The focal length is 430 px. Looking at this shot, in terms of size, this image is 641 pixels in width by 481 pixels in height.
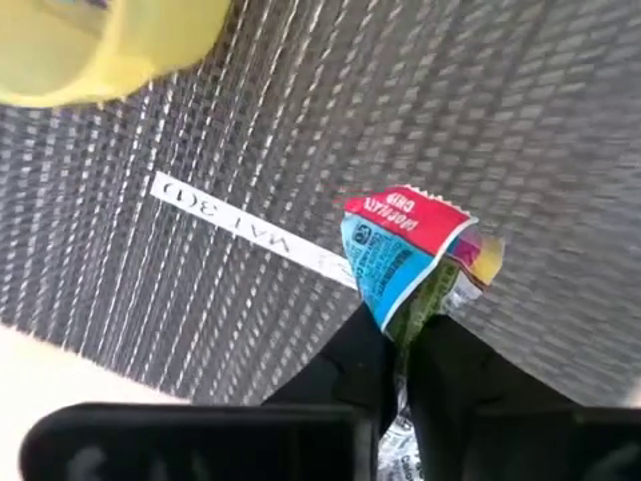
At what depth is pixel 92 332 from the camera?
0.168m

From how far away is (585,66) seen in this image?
0.125 metres

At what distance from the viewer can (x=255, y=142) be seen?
0.461ft

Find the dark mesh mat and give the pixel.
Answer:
(598,147)

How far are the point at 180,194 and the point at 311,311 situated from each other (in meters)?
0.061

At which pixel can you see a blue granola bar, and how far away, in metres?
(407, 262), 0.088 metres

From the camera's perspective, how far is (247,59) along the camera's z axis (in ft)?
0.436

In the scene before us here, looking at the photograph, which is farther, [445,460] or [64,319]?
[64,319]

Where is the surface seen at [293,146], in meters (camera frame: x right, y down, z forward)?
(-0.009, -0.030, 0.140)

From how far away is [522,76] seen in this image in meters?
0.127

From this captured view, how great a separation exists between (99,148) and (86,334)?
0.073 metres

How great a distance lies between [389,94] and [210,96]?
0.184 feet

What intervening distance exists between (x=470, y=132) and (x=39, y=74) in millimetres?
112

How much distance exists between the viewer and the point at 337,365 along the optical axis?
0.226ft

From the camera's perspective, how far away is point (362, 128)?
136 mm

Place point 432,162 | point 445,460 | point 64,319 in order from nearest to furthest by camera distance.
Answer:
point 445,460
point 432,162
point 64,319

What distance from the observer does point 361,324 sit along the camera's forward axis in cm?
8.6

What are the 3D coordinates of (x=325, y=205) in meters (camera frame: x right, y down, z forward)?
(0.002, -0.012, 0.145)

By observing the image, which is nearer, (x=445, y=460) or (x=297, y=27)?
(x=445, y=460)
